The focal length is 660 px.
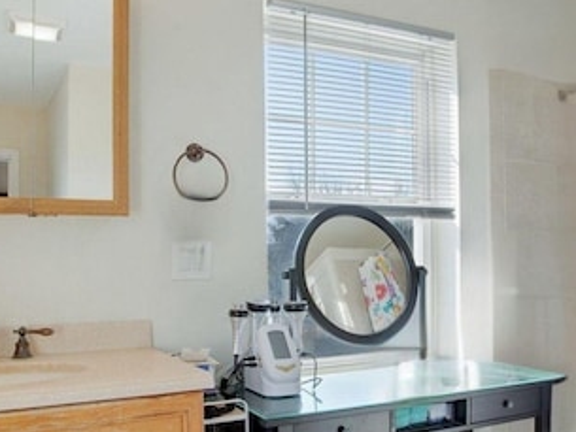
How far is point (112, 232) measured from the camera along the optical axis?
81.0 inches

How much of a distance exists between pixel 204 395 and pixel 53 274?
1.98 feet

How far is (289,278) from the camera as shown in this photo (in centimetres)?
230

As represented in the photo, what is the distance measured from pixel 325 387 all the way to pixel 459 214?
1.05 m

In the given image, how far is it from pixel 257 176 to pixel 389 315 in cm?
75

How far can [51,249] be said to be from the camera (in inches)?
78.1

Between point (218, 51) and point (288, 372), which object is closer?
point (288, 372)

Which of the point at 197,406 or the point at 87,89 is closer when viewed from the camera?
the point at 197,406

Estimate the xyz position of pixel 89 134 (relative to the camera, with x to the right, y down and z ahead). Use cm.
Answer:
(-58, -24, 199)

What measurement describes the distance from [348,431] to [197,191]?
0.91 meters

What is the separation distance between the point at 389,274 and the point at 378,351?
0.99 ft

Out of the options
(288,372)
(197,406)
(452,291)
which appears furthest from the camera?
(452,291)

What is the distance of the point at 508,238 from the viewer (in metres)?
2.78

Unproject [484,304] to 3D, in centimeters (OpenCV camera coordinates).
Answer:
(83, 37, 269)

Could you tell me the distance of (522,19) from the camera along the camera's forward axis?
294cm

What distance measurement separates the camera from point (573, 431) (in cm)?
290

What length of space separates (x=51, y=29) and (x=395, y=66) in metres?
1.29

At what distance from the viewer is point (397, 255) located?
8.35ft

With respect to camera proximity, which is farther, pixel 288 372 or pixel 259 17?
pixel 259 17

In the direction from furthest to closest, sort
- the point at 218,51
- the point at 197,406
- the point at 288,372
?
the point at 218,51
the point at 288,372
the point at 197,406

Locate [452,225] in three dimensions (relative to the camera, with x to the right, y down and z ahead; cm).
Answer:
(69, 4, 271)

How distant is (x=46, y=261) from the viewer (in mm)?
1974

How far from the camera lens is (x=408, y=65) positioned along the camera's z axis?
8.71 feet
